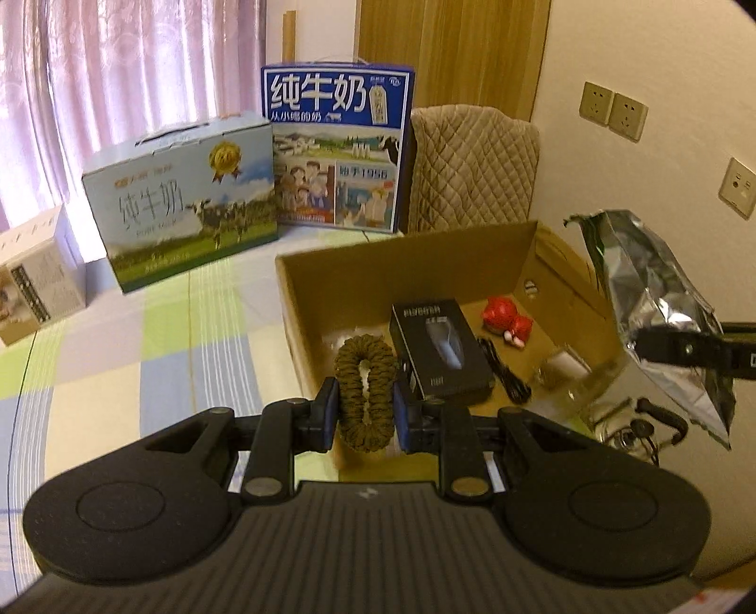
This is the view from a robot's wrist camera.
need width of the small red toy at (502, 318)
Reply in plain English.

A grasp on the small red toy at (502, 318) requires a jaw opening of about 4.2 centimeters.

Depth-wise, which is further back, the quilted beige cover at (473, 175) or the olive-brown scrunchie at (363, 436)? Reply in plain English.

As for the quilted beige cover at (473, 175) and the olive-brown scrunchie at (363, 436), the farther away is the quilted beige cover.

